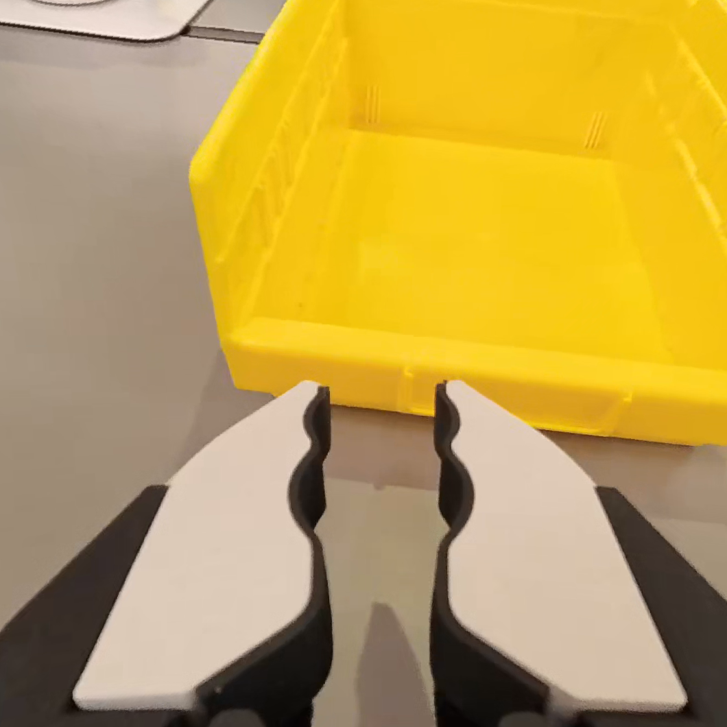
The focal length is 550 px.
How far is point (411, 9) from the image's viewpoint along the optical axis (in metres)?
0.369

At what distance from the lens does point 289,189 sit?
10.04 inches

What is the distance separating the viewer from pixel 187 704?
5.8 centimetres

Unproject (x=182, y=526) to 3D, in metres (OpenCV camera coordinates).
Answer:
(-0.028, 0.026, 0.084)

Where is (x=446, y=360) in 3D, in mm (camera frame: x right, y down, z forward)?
(29, 1, 187)

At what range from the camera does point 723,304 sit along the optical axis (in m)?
0.236

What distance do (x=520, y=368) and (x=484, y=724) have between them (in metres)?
0.132

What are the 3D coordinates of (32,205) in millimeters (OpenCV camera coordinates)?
(-183, -84, 330)

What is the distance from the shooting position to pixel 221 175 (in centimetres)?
17.8

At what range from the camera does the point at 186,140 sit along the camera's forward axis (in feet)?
1.281

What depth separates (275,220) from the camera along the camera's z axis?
23.3 centimetres

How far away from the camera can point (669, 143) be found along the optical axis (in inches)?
12.49

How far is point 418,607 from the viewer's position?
17.9 cm
